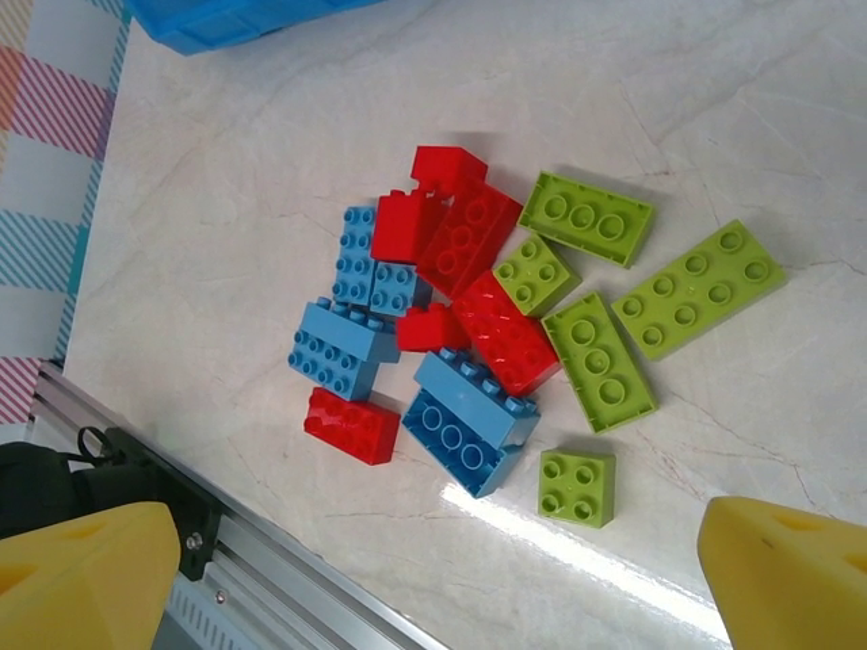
Measured at the fingertips, my distance to the large blue brick near 480,466 is 0.192 metres.
The lateral offset of the narrower lime brick near 537,278 from the gripper fingertips is 0.053 metres right.
To center on the lime green brick near 726,271, the arm must translate right.
Depth-wise, along the approach, the lime green brick near 726,271 lies in front of the fingers by 0.143 metres.
